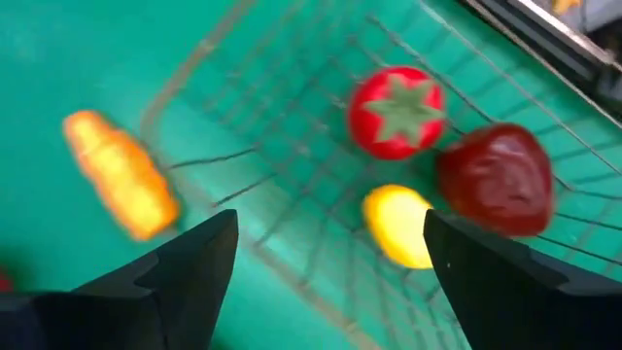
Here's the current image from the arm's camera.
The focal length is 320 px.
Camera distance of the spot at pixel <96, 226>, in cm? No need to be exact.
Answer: 27
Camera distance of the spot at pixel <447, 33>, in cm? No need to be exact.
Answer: 28
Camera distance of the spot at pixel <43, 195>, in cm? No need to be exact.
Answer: 27
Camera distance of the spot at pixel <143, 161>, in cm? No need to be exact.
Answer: 25
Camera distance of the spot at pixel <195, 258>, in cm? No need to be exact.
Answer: 7
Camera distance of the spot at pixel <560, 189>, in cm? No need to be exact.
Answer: 27
